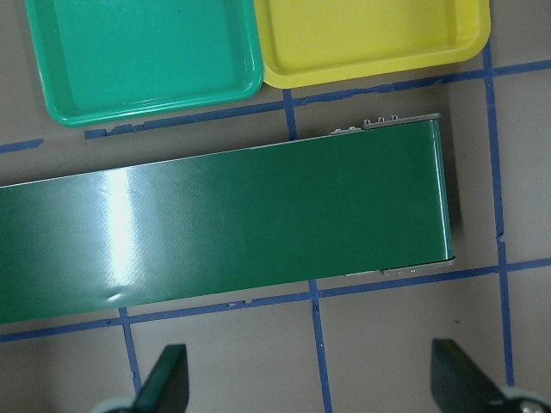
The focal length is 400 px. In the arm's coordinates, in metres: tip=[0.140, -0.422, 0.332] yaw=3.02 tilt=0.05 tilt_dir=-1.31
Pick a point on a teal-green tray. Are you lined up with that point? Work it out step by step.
Teal-green tray: at (117, 59)
Going straight down, the gripper lands at: (294, 244)
Error right in the image ≈ -0.201 m
Error up in the image ≈ 0.214 m
Image right, in the arm's axes = (cos(yaw), sin(yaw)) = (cos(3.02), sin(3.02)) = (-0.993, 0.121)
Image up, in the arm's axes = (-sin(yaw), cos(yaw)) = (-0.121, -0.993)
Move = error right * image right + error up * image up = -0.201 * (-0.993, 0.121) + 0.214 * (-0.121, -0.993) = (0.174, -0.237) m
Target = tip + move = (0.140, -0.422) + (0.174, -0.237) = (0.314, -0.659) m
Length of the move = sqrt(0.174^2 + (-0.237)^2) = 0.294 m
Lined up (within 0.02 m)? 0.294 >= 0.02, so no
